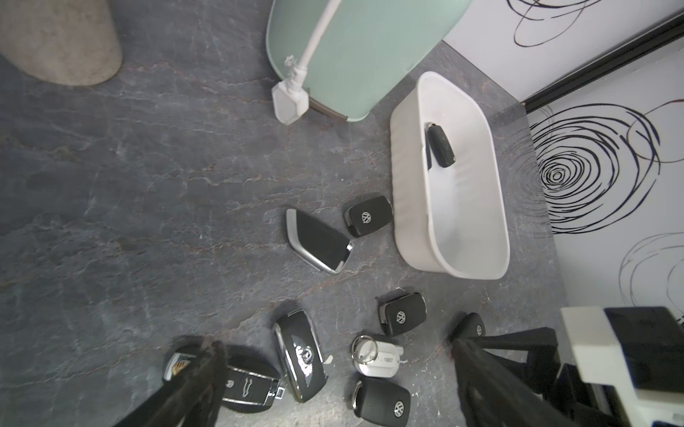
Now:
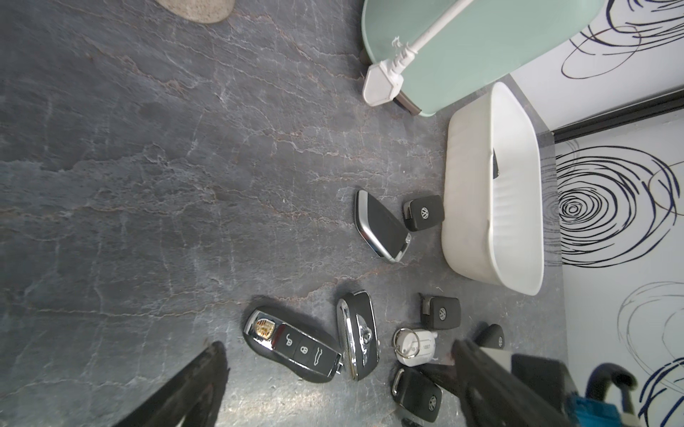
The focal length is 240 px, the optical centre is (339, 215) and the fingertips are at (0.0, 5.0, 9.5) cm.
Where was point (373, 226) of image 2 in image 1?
[305, 242]
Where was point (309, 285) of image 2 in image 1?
[240, 315]
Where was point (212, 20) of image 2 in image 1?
[97, 81]
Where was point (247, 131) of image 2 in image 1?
[151, 178]
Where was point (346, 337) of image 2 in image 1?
[284, 360]
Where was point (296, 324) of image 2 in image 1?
[220, 359]
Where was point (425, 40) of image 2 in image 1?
[307, 55]
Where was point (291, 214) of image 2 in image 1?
[211, 248]
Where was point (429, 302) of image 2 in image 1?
[384, 308]
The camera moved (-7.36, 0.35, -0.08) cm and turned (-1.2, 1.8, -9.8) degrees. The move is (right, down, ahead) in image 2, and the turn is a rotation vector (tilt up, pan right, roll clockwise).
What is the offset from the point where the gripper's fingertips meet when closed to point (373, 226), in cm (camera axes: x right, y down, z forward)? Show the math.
Same point in image 1: (305, 242)
Lens distortion: small
Corrected for the turn = (305, 242) rotated by (1.2, -1.8, 9.8) degrees = (294, 230)
Shift in x = 294 - 373 = -79 px
Pixels from centre = 294 - 339 = -45 px
Depth = (focal length * move right - pixels from centre * move ahead) / shift = (240 * (-7.36) - (-45) * (-0.08)) / (-79) = (-1766.4 - 3.6) / (-79) = -1770 / (-79) = 22.4 cm
Right of the camera = (x - centre x) * depth / focal length = (373 - 339) * 22.4 / 240 = 3.2 cm
Down from the camera = (y - centre y) * depth / focal length = (226 - 215) * 22.4 / 240 = 1.0 cm
Offset = (right, down, depth) - fingertips = (3.2, 1.0, 22.4) - (0.0, 5.0, 9.5) = (3.2, -4.0, 12.9) cm
Would closing now pinch that exact spot? no
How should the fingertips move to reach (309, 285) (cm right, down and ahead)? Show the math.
Same point in image 1: (240, 315)
Lens distortion: small
Corrected for the turn = (240, 315) rotated by (1.2, -1.8, 9.8) degrees = (217, 292)
Shift in x = 217 - 309 = -92 px
Pixels from centre = 217 - 339 = -122 px
Depth = (focal length * move right - pixels from centre * move ahead) / shift = (240 * (-7.36) - (-122) * (-0.08)) / (-92) = (-1766.4 - 9.76) / (-92) = -1776.16 / (-92) = 19.3 cm
Right of the camera: about -2.4 cm
Down from the camera: about 5.3 cm
Offset = (right, down, depth) - fingertips = (-2.4, 5.3, 19.3) - (0.0, 5.0, 9.5) = (-2.4, 0.3, 9.8) cm
Would closing now pinch that exact spot? no
